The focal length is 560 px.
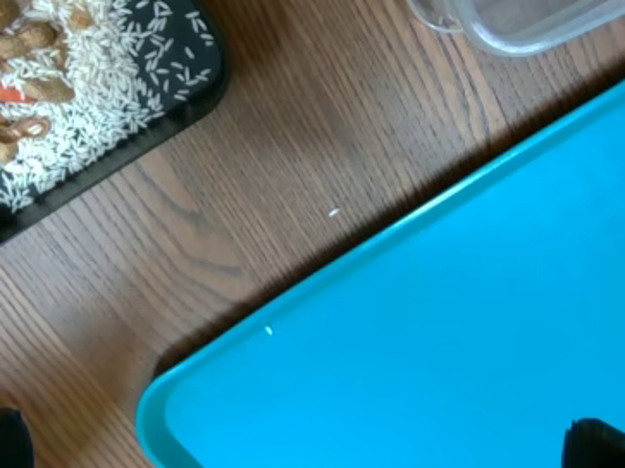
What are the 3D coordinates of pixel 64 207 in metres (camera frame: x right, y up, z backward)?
(-0.137, 0.015, -0.304)

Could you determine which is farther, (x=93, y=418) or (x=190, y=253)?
(x=93, y=418)

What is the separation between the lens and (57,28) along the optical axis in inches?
10.27

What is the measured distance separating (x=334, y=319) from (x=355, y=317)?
1.2 centimetres

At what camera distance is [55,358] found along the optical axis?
33.8cm

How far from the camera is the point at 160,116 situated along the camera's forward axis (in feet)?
0.936

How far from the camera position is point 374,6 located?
10.65 inches

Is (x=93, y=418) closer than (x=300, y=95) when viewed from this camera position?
No

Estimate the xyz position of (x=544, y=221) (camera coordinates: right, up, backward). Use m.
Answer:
(0.126, 0.007, -0.306)

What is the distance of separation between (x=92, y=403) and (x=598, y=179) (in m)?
0.325

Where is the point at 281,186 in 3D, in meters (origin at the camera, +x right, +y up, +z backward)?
(-0.017, 0.025, -0.301)

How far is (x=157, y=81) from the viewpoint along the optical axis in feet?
0.911

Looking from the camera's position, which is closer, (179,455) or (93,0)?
(93,0)

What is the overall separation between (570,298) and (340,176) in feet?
0.496

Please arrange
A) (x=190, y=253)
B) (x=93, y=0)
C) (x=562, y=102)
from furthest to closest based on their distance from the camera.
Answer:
(x=190, y=253) → (x=562, y=102) → (x=93, y=0)

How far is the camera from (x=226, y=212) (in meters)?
0.306

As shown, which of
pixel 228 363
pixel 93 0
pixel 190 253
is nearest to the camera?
pixel 93 0

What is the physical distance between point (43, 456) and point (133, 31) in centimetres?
28.0

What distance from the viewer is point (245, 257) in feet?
1.035

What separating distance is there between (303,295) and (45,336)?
0.159 m

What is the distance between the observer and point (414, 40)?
276 millimetres

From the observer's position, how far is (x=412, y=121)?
0.951 ft

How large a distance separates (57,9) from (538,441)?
368 mm
